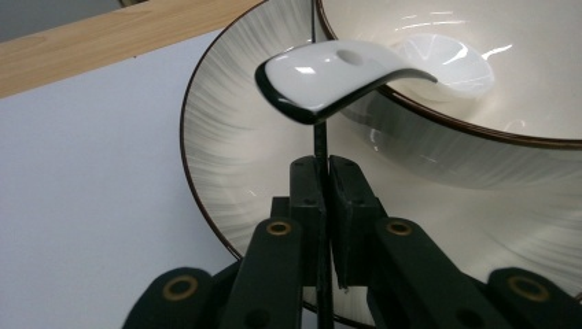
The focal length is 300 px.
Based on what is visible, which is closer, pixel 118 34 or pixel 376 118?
pixel 376 118

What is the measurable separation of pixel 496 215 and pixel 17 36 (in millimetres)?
1348

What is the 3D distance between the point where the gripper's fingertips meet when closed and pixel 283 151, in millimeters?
35

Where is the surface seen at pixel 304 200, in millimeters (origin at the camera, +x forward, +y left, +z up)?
(77, -4, -10)

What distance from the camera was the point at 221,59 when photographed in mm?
147

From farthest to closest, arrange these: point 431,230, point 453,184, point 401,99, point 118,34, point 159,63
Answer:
point 118,34, point 159,63, point 431,230, point 453,184, point 401,99

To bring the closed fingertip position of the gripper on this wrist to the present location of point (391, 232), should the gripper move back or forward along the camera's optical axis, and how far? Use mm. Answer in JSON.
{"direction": "back", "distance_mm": 44}

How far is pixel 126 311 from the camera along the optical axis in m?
0.12

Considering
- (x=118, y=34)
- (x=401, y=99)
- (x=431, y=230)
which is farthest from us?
(x=118, y=34)

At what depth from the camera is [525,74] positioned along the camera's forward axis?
0.12 metres

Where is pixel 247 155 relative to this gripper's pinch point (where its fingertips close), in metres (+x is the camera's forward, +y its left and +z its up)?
(0.026, 0.030, 0.011)

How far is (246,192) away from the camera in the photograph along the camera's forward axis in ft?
0.42

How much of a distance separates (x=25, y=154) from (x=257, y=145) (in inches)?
5.11

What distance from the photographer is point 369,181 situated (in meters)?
0.13

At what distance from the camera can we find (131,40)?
229 mm

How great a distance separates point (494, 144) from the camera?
2.64 inches

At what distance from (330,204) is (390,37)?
0.08 metres

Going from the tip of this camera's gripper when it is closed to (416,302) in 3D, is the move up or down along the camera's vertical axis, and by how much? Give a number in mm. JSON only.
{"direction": "down", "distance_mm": 17}

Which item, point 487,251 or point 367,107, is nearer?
point 367,107

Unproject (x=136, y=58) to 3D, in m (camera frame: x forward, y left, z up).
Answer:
(0.192, 0.100, 0.069)

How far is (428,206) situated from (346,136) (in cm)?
4.8

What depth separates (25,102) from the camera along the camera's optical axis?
17.9cm

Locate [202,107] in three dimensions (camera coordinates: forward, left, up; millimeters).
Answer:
(135, 40, 26)

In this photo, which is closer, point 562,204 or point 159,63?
point 562,204

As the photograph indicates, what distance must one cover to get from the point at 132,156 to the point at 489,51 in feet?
0.58

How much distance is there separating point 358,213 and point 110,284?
11.3 cm

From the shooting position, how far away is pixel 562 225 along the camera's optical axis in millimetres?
107
